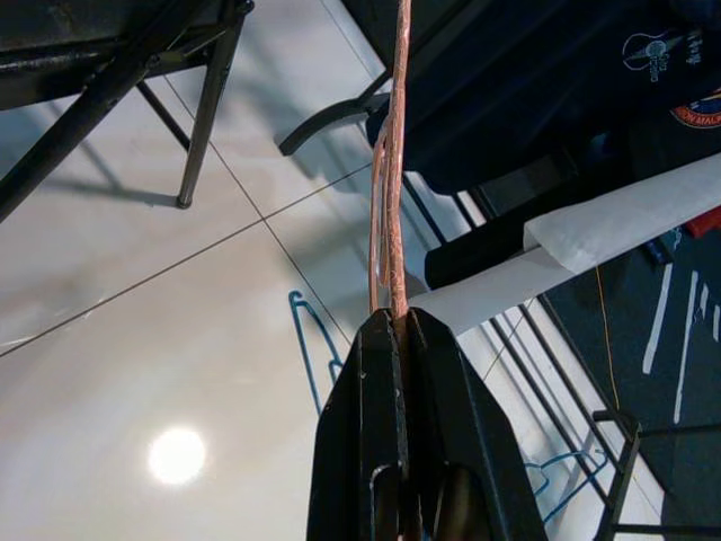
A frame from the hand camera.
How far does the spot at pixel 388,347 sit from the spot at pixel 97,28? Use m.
It comes to 0.382 m.

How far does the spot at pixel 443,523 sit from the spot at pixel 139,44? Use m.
It comes to 0.399 m.

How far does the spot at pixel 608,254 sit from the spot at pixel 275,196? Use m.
It comes to 0.647 m.

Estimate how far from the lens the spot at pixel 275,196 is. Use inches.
About 38.2 in.

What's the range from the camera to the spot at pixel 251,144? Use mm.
I'd estimate 971 mm.

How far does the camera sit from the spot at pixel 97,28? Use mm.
Its depth is about 340 mm.

